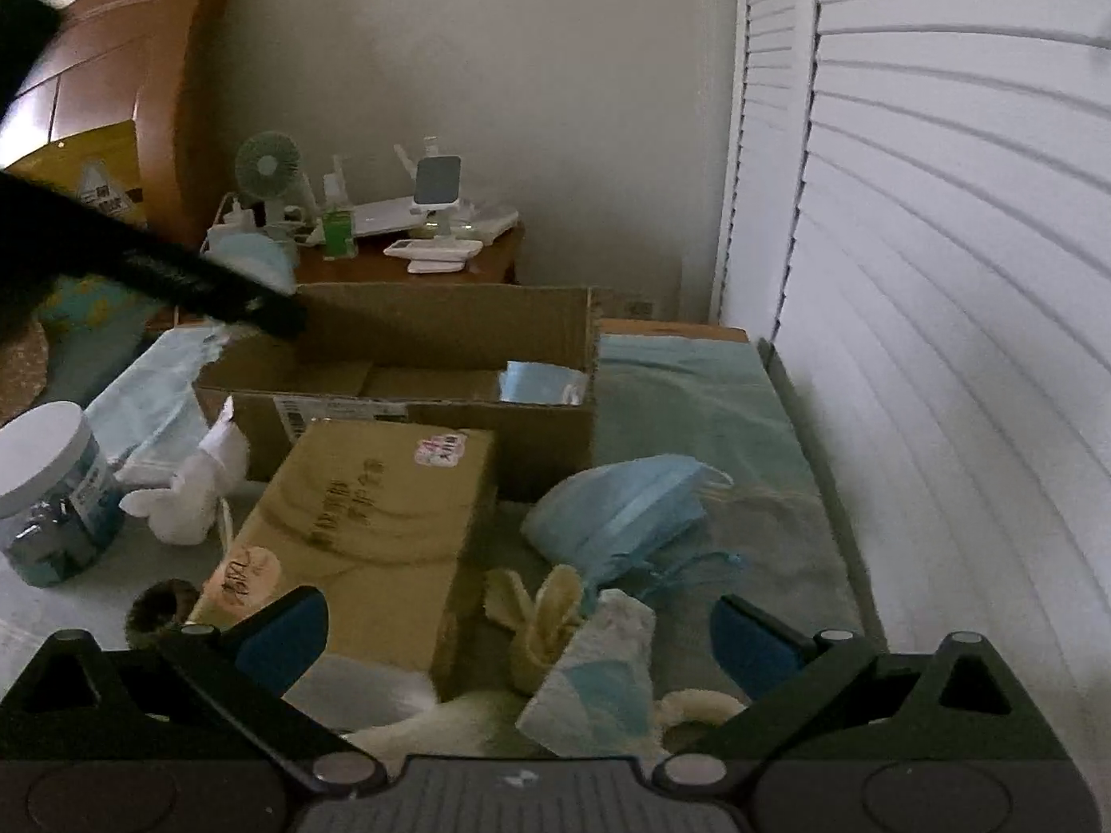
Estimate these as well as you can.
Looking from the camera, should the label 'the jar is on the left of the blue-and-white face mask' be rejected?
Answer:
No
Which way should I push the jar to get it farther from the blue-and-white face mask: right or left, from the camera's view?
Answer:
Left
